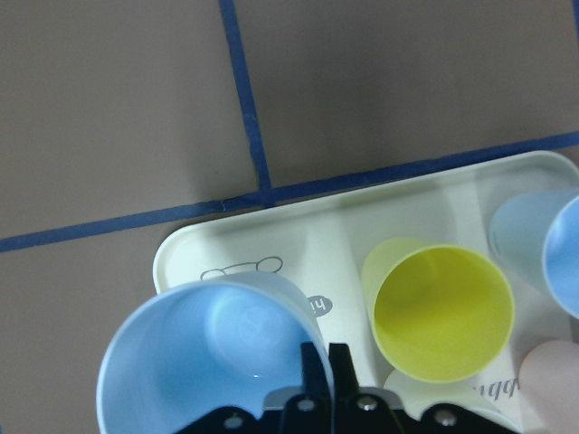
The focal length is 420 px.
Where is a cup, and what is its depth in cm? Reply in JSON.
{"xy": [441, 305], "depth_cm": 26.5}
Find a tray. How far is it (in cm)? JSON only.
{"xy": [314, 241], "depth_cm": 29.5}
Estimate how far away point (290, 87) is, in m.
0.286
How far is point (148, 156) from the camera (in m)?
0.290
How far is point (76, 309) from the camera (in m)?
0.301
